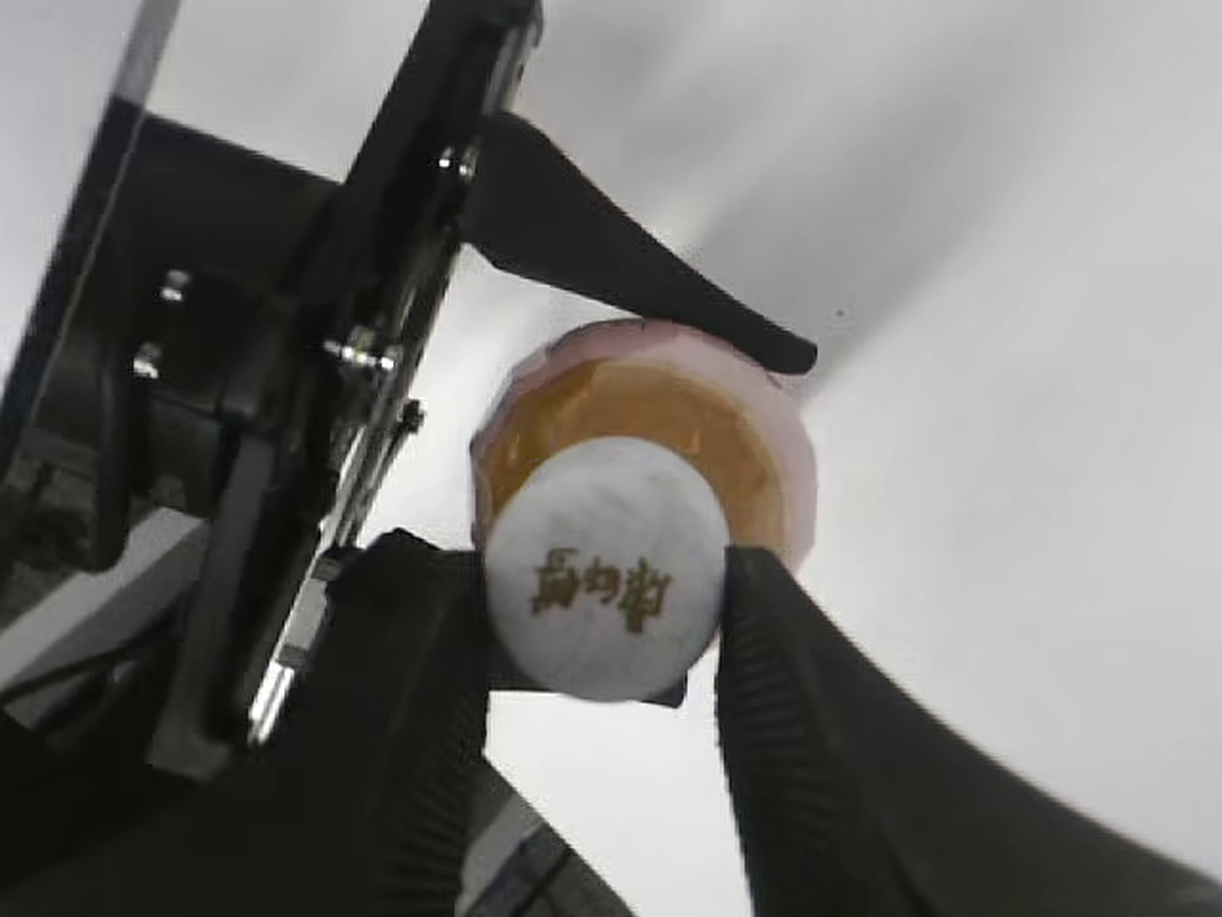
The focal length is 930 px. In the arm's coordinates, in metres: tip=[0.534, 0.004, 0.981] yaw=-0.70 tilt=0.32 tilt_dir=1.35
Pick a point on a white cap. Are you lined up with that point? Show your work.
White cap: pixel (604, 554)
Where the gripper would land: (605, 621)
Offset right in the picture ≈ 0.002 m
Offset up in the picture ≈ 0.012 m
Picture right, in the arm's axes = (cos(yaw), sin(yaw)) = (cos(-0.70), sin(-0.70)) = (0.765, -0.644)
Picture up, in the arm's axes = (-sin(yaw), cos(yaw)) = (0.644, 0.765)
Move = offset right × picture right + offset up × picture up = 0.002 × (0.765, -0.644) + 0.012 × (0.644, 0.765) = (0.009, 0.008) m
New position = tip + move = (0.534, 0.004) + (0.009, 0.008) = (0.543, 0.012) m
Distance to move = √(0.009² + 0.008²) = 0.012 m
Lined up (within 0.02 m)? 0.012 < 0.02, so yes
